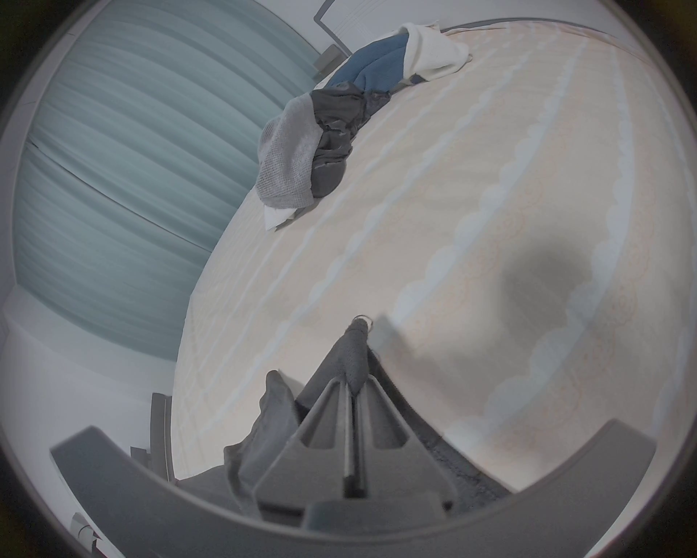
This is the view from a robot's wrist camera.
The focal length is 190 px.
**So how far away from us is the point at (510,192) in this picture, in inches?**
About 3.6 in.

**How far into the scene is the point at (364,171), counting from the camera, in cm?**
About 21.1 cm.

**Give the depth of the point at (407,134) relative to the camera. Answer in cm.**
About 18.5 cm.

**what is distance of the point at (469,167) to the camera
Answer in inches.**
About 4.6 in.

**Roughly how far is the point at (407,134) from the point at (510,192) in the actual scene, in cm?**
About 15.3 cm.

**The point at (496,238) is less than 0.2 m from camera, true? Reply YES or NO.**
YES.

